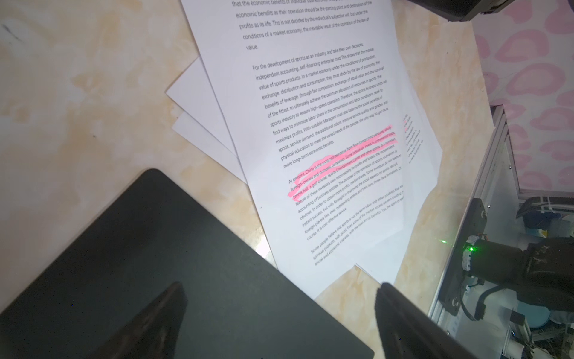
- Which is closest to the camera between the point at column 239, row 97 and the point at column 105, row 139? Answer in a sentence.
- Of the point at column 239, row 97 and the point at column 105, row 139, the lower depth value goes to the point at column 105, row 139.
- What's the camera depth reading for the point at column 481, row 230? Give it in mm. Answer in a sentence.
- In this image, the depth of the point at column 481, row 230 is roughly 386 millimetres.
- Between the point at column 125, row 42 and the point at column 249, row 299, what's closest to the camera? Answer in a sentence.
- Of the point at column 125, row 42 and the point at column 249, row 299, the one in front from the camera's view is the point at column 125, row 42.
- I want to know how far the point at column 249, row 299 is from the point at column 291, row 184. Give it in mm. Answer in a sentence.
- The point at column 249, row 299 and the point at column 291, row 184 sit about 88 millimetres from each other.
